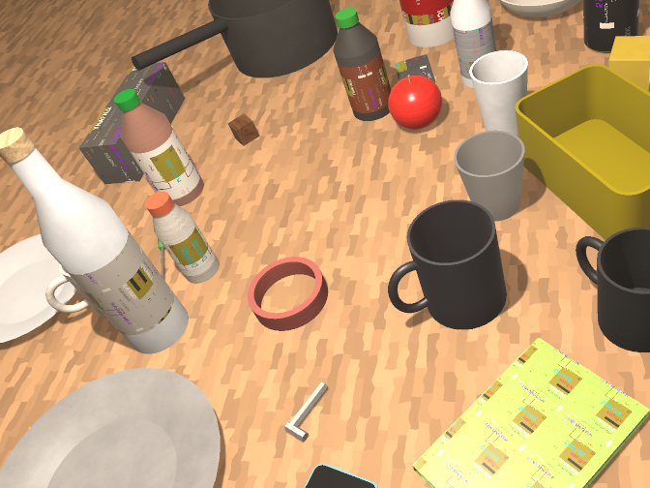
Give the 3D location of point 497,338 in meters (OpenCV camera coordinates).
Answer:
(0.178, 0.097, 0.689)

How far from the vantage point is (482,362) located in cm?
67.6

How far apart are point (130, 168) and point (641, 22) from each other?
0.80 metres

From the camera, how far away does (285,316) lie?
2.505 ft

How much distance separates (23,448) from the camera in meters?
0.76

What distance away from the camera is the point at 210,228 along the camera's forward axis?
0.94m

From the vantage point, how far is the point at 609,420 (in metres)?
0.59

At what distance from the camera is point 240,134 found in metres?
1.04

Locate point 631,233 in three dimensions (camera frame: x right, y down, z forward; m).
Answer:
(0.286, -0.009, 0.620)

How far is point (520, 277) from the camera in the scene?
732mm

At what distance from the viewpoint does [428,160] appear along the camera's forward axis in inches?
35.71

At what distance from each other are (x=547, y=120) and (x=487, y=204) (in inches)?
6.16

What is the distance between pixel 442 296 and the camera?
2.219 feet

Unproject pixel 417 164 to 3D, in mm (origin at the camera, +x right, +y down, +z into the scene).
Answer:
(125, -108, 909)

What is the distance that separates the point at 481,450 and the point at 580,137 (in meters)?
0.44

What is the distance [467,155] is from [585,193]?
14.3 cm

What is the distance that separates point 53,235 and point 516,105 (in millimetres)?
533

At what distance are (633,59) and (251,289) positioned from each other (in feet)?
1.83
